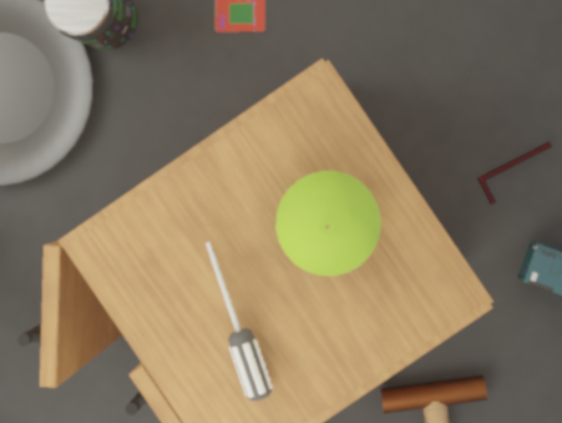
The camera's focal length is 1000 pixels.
Would you say the screwdriver located at x=244, y=347 sits under 1.2 m away from the camera?
A) No
B) Yes
Answer: B
Can you tell how far pixel x=176, y=59 is from the camera?
A) 1.080 m
B) 0.553 m
C) 0.284 m
D) 2.108 m
Answer: A
Please identify which of pixel x=142, y=322 and pixel x=388, y=407 is nearest the camera.
A) pixel x=142, y=322
B) pixel x=388, y=407
Answer: A
